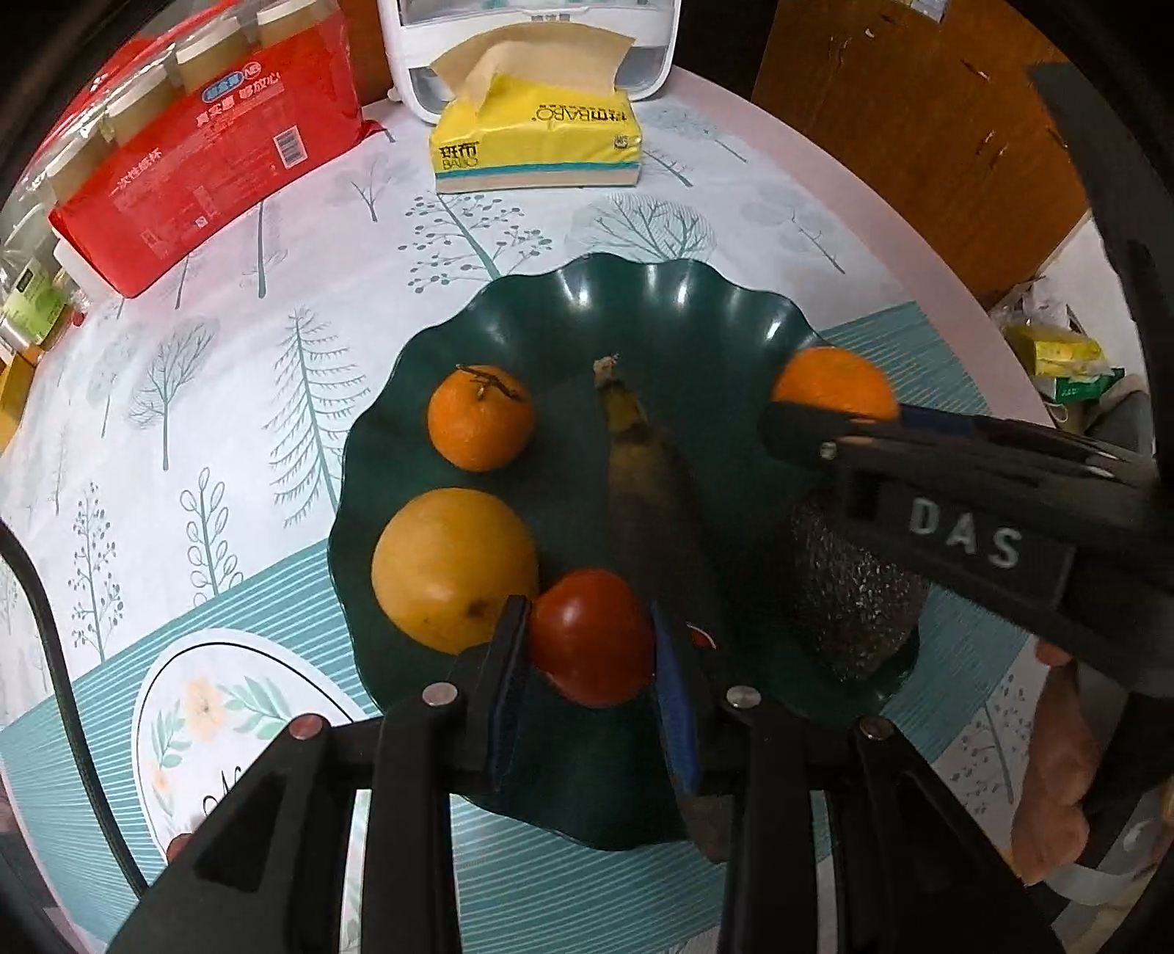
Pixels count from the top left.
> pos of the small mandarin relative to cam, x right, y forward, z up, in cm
[-3.5, 15.1, 2.7]
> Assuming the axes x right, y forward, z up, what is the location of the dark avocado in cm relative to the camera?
[8.1, 11.8, -3.0]
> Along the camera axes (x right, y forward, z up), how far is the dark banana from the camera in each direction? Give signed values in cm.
[1.8, 13.1, 0.4]
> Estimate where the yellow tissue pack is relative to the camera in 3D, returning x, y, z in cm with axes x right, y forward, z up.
[-3.0, 21.1, 21.8]
